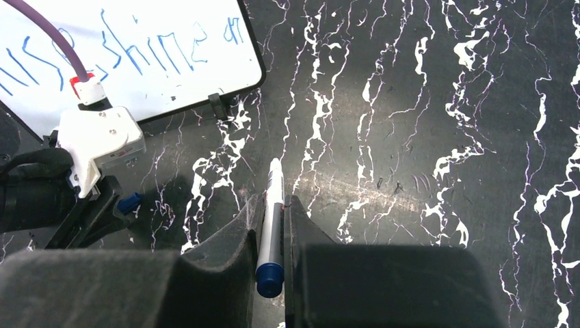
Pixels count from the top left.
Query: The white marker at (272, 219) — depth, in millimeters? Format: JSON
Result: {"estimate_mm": 127}
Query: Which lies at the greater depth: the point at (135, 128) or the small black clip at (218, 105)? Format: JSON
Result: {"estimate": "small black clip at (218, 105)"}
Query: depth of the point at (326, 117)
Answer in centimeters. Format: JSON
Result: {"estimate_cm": 36.6}
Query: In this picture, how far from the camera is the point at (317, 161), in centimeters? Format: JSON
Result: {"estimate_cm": 35.6}
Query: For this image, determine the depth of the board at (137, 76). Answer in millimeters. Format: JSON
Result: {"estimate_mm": 330}
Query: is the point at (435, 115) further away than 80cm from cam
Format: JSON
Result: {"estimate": false}
